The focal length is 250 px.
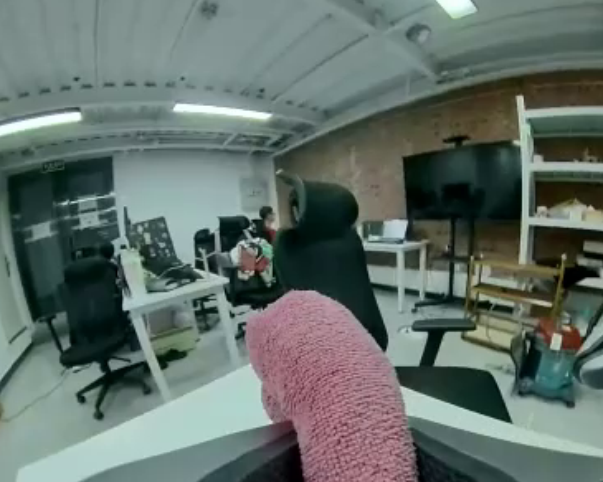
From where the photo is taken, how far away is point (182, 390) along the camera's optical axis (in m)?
1.619

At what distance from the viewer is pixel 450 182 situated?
2.241 m

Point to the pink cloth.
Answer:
(331,410)

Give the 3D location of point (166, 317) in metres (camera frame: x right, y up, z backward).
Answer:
(-1.312, -0.675, -2.227)

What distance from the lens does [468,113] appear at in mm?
2324

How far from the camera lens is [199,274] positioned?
1.574m

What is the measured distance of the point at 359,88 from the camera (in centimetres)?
330.3

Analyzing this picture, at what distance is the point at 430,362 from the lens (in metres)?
0.811

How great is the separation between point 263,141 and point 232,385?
202.62 inches

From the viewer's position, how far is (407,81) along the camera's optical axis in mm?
2809

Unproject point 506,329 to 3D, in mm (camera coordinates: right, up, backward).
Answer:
(1597, -636, -1468)

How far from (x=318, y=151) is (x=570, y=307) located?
416.8cm

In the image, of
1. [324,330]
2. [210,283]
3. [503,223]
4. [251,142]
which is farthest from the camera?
[251,142]

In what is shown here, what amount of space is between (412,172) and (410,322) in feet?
5.299

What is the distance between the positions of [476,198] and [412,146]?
4.002 feet

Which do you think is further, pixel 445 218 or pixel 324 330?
pixel 445 218

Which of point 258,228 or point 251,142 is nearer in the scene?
point 258,228

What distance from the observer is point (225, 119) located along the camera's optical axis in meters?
4.018
